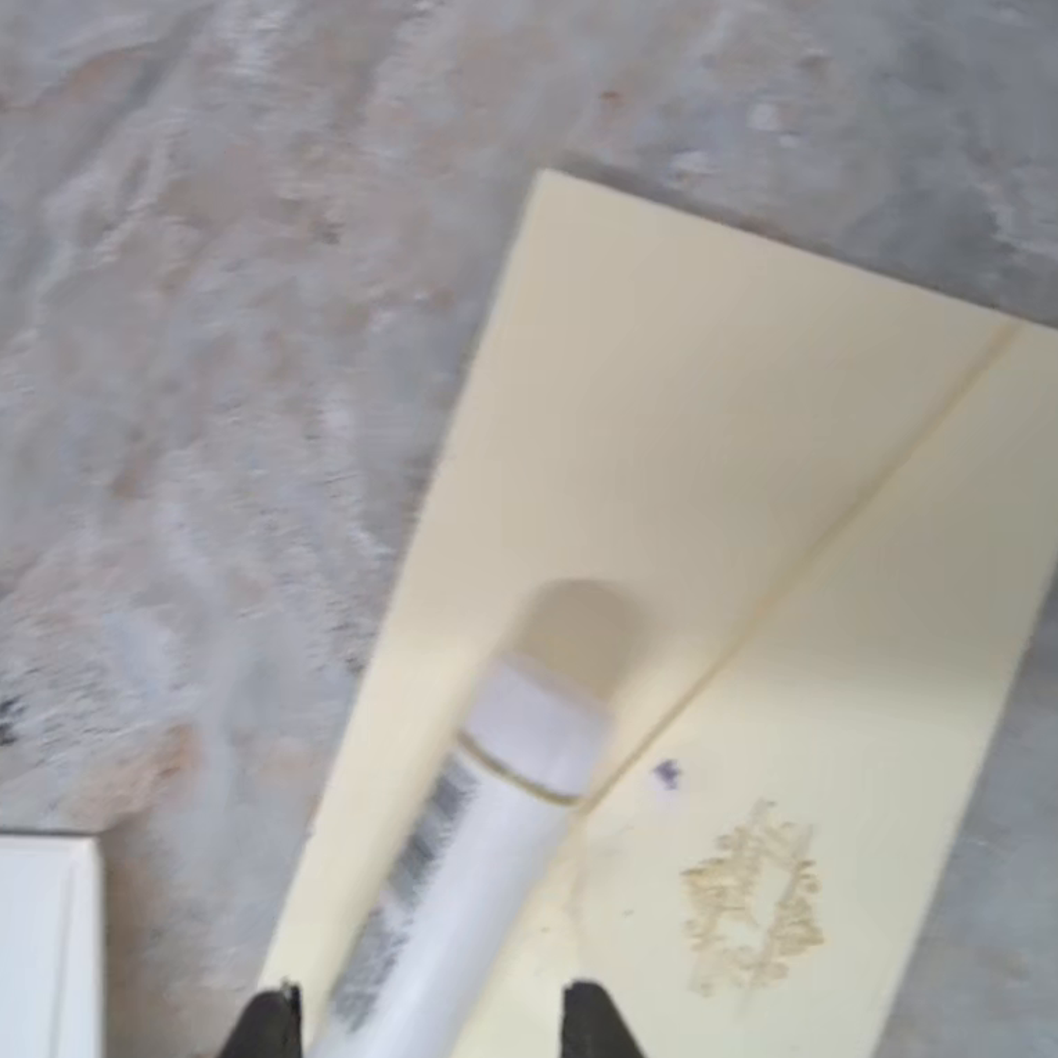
1. Pulling the gold emblem toward the side edge of the photo it's farthest from: right or left? Format: JSON
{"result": "left"}
2. To bring the gold emblem to the middle of the view, should the viewport pan right or left? Format: JSON
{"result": "right"}
3. Suppose a sheet of paper hides the photo's right half. Would most of the yellow folded paper at (784, 479) be hidden? Format: JSON
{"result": "yes"}
